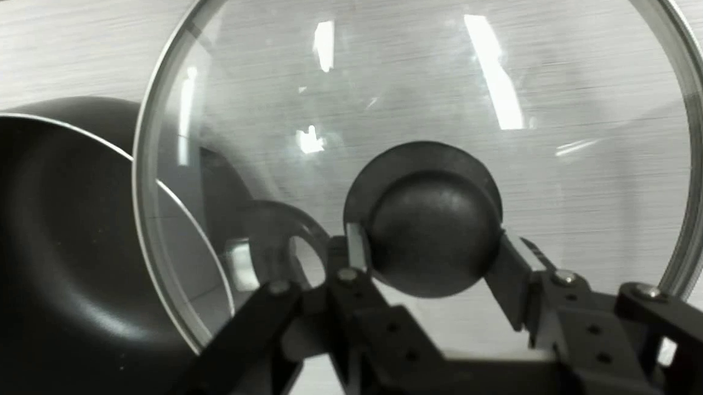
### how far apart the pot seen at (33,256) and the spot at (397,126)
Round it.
approx 34 centimetres

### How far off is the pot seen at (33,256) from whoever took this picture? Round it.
I'd estimate 39 centimetres.

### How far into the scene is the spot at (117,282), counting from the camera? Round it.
Somewhere near 40 centimetres.

